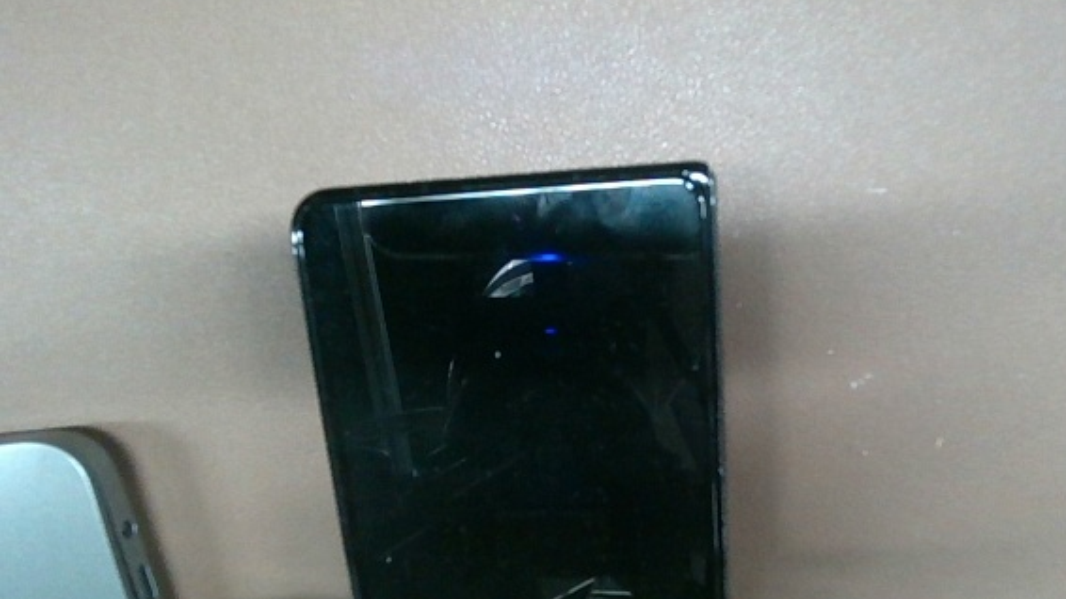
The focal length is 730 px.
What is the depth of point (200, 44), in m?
0.129
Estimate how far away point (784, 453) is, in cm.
14.4
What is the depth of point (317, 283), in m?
0.122
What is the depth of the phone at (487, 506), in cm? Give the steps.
Actual size: about 6.9 cm
Opposite edges: (340, 511), (722, 499)
Apparent size = sqrt((722 - 340)^2 + (511 - 499)^2) = 382 px
Depth = focal length * actual size / apparent size = 730 * 6.9 / 382 = 13.2 cm
